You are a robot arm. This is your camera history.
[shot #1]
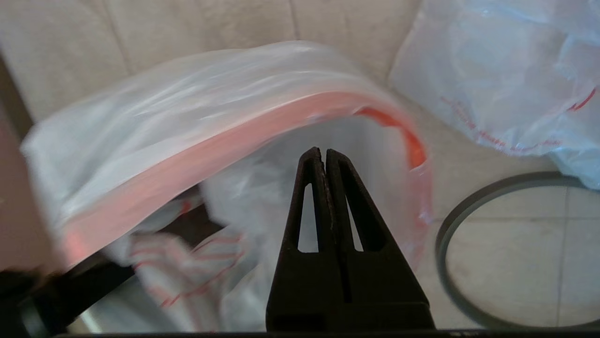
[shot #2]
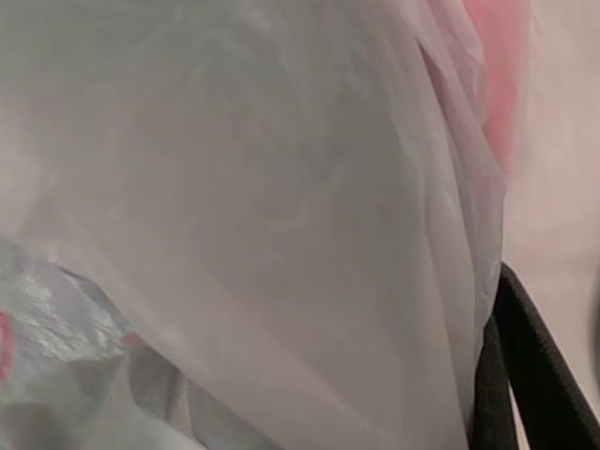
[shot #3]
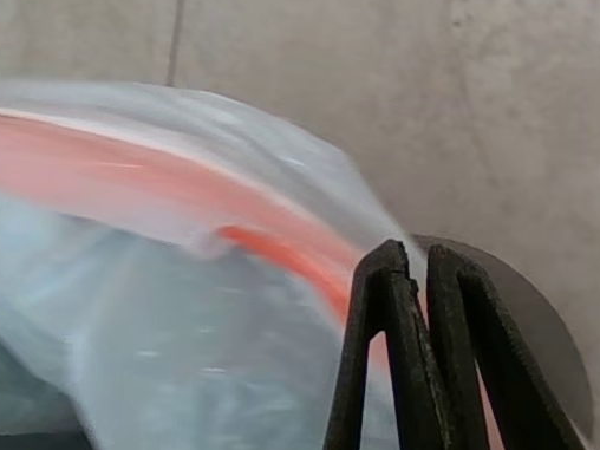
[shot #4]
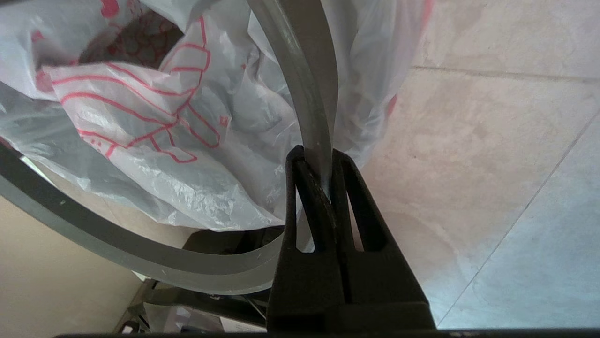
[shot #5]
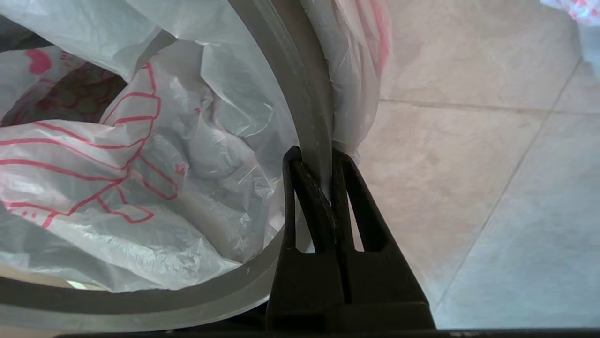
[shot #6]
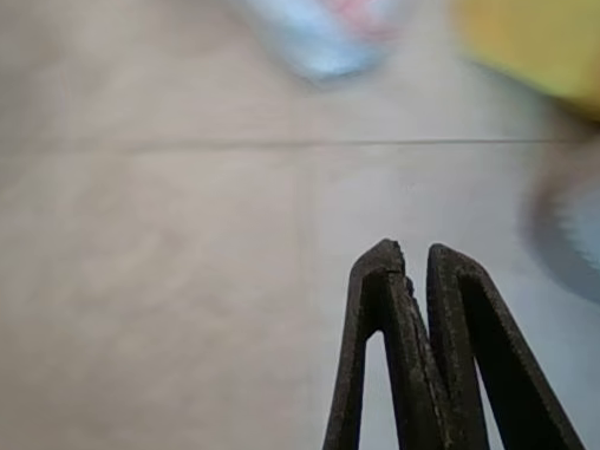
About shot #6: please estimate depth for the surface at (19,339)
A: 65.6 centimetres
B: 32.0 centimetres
A

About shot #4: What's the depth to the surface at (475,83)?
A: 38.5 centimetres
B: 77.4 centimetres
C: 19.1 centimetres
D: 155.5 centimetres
A

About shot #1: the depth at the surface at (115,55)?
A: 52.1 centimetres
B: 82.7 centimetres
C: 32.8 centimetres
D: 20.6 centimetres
A

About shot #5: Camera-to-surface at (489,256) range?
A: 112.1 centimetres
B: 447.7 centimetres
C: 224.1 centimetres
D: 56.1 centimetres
D

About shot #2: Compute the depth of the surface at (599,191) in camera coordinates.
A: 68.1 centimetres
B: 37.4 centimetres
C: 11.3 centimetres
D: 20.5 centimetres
B

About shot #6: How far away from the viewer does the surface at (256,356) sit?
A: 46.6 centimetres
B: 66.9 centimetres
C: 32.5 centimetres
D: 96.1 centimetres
B

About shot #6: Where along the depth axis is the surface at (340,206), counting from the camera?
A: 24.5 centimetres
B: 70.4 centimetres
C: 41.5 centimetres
B

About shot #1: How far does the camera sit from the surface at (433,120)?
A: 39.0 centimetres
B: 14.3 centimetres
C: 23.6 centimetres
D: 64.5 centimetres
A

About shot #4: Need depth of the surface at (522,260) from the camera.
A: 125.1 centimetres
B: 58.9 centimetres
B

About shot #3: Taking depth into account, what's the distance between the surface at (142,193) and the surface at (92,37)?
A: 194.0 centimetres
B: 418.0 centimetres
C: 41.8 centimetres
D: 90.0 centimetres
C

